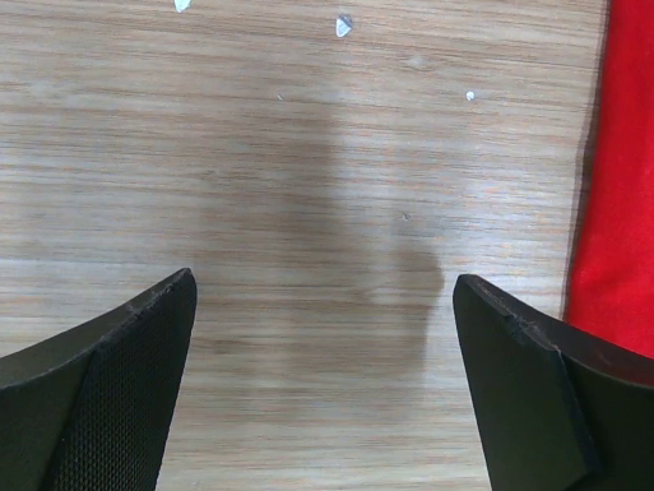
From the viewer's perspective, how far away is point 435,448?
0.170 metres

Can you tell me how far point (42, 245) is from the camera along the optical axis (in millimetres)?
149

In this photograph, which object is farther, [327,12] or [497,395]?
[327,12]

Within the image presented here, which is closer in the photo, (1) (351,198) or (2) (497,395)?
(2) (497,395)

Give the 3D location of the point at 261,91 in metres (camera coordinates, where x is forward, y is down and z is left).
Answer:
(0.149, -0.046, 0.019)

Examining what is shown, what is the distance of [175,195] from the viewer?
151 millimetres

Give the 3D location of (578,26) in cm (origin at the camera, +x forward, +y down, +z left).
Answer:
(15.5, -7.0, -8.1)

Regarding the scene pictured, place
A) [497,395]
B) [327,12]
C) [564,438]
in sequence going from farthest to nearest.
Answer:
[327,12] → [497,395] → [564,438]

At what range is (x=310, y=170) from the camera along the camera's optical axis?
0.154 m

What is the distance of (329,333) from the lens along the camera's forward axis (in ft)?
0.529

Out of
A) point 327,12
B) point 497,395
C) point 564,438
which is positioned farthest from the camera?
point 327,12

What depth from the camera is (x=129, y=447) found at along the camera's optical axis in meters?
0.104

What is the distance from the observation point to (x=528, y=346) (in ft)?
0.320

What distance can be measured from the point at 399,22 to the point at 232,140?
2.46 inches

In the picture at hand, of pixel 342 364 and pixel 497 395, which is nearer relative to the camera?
pixel 497 395

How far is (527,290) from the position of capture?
166 mm

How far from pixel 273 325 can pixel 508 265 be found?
3.10 inches

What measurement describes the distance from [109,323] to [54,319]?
6.1 centimetres

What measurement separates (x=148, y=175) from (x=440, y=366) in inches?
4.35

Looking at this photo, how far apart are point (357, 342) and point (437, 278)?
0.109ft

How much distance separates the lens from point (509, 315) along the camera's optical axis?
0.359 feet

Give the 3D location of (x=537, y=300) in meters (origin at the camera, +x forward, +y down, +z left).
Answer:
(0.166, 0.018, -0.071)

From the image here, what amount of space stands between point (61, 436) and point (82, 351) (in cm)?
1.5
